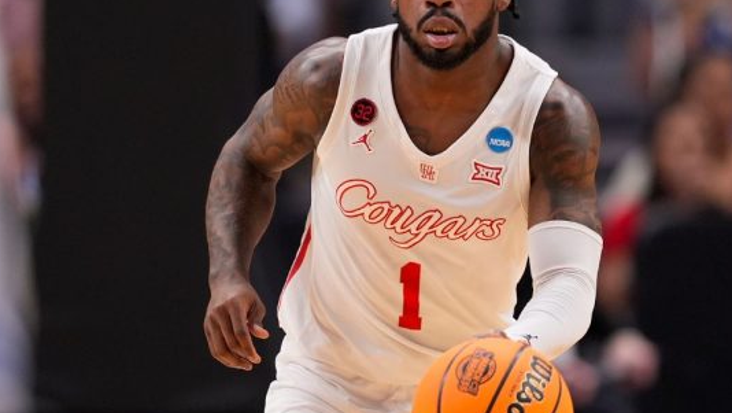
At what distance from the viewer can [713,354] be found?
16.5 metres

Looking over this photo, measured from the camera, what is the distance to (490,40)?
9486 mm

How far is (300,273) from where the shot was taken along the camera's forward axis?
10.4 metres

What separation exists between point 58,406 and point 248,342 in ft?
11.5

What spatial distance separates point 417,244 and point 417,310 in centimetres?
26

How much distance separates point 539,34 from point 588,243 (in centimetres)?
1349

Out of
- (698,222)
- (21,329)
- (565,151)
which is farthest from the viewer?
(698,222)

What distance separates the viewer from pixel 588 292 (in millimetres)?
9363

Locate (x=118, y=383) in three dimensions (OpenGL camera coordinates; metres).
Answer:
(-0.87, -0.62, -12.51)

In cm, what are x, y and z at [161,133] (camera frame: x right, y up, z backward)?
(-72, 25, -1241)

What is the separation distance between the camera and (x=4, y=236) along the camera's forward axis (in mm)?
5723

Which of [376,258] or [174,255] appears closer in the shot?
[376,258]

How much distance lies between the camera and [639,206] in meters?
17.4

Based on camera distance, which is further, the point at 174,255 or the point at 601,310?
the point at 601,310

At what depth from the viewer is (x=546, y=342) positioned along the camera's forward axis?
9.00m

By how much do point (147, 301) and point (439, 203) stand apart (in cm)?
305

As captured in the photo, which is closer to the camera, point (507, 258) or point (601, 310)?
point (507, 258)

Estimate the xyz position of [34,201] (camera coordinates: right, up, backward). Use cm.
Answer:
(-119, 2, -1280)

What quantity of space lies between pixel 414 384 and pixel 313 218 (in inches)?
22.6

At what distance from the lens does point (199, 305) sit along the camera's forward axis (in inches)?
487

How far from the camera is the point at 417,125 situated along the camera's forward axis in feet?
31.4

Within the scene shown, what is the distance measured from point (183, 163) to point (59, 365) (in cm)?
85

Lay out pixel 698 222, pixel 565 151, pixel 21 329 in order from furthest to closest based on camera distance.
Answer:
pixel 698 222, pixel 21 329, pixel 565 151
